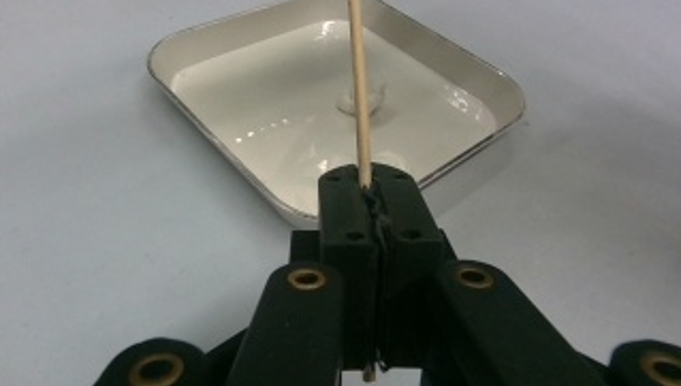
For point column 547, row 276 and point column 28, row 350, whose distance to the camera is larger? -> point column 547, row 276
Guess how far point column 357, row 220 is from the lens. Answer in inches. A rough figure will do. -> 3
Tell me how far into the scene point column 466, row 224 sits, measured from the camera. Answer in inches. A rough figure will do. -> 8
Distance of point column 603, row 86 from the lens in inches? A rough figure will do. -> 11
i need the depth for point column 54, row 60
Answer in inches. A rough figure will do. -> 9
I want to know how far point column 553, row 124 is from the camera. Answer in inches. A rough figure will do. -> 10
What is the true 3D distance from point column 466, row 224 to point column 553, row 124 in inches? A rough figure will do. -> 4
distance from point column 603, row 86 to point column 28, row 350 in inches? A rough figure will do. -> 13
